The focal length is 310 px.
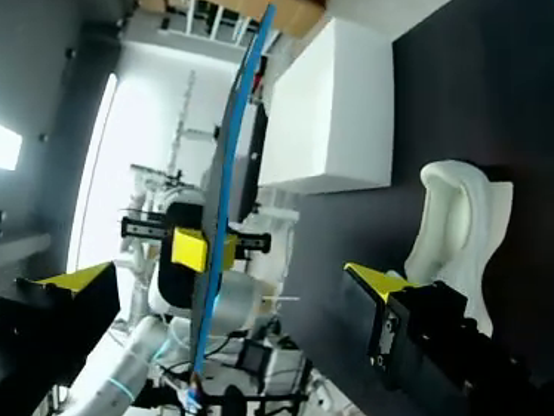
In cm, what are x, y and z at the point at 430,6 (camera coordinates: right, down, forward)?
(93.8, -108.9, 137.7)

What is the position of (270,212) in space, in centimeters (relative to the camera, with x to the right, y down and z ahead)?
(-3.9, 2.6, 183.2)

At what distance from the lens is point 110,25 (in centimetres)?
406.5

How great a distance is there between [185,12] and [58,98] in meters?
2.59

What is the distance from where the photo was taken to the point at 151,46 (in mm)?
4328

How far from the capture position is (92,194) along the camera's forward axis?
435.3 cm

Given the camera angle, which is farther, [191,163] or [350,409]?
[191,163]

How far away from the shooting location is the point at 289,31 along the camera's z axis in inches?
134.39

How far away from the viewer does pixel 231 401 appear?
215.6cm

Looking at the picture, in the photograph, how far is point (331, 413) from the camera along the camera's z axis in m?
1.65

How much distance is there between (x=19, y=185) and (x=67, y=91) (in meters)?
1.77

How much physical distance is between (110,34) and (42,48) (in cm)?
146.8

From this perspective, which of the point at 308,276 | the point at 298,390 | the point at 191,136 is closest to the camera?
the point at 308,276

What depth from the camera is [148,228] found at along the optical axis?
11.09 inches

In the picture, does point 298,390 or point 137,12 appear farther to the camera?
point 137,12

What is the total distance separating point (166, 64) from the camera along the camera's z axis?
4.49 meters

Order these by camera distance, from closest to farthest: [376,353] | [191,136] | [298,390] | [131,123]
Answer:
[376,353], [298,390], [191,136], [131,123]

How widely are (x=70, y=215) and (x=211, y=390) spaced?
11.853 ft

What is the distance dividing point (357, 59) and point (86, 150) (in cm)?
488.6

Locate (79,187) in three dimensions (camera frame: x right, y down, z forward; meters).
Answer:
(-3.073, -0.236, 4.218)

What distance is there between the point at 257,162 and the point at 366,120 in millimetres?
1244

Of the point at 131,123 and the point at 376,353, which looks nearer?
the point at 376,353

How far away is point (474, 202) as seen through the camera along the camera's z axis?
286 millimetres
